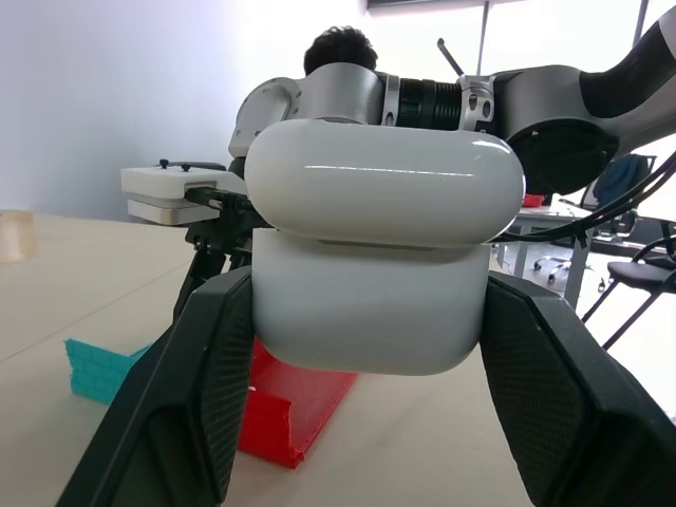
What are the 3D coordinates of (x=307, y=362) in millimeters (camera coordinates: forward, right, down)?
(92, -6, 24)

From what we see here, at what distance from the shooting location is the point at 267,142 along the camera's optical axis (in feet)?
0.261

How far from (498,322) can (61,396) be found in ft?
1.000

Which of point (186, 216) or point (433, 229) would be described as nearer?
point (433, 229)

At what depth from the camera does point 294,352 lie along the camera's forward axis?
9.0 centimetres

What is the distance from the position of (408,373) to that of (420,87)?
234 mm

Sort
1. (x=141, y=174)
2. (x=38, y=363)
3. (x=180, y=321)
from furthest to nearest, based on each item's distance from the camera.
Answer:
(x=38, y=363), (x=141, y=174), (x=180, y=321)

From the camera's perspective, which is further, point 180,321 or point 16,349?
point 16,349

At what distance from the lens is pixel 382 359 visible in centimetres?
8.8

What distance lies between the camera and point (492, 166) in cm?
7.6

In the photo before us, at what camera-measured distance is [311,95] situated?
255 millimetres

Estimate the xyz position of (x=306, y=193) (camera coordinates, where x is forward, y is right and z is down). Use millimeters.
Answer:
(76, -6, -11)

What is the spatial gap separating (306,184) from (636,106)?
26.3 centimetres

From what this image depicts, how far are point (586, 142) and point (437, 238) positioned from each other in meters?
0.236

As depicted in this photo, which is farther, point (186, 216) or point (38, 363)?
point (38, 363)

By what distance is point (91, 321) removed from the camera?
40.2 cm

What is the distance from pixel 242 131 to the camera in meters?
0.262

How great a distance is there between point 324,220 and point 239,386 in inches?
1.38

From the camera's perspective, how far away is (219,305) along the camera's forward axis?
7.4 cm

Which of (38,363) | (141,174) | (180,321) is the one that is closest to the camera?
(180,321)

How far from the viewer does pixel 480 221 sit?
77mm

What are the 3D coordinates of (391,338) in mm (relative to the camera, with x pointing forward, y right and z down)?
(86, 11, 17)

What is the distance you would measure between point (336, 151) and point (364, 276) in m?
0.026
